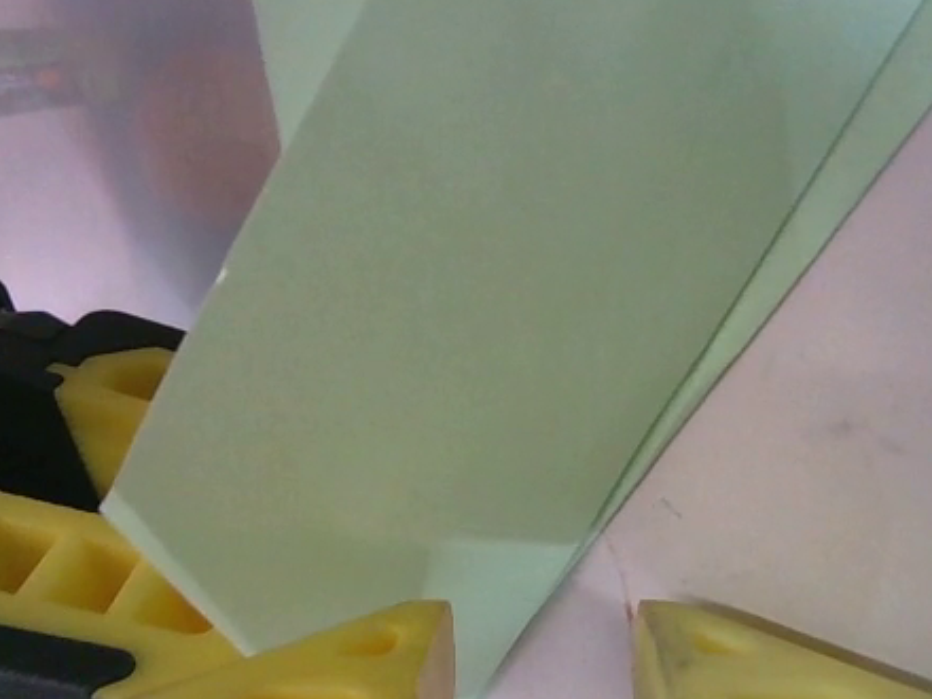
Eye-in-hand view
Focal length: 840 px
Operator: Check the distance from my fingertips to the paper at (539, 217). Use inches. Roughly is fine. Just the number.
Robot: 2
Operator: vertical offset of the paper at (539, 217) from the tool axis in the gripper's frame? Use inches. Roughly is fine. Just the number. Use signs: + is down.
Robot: -2
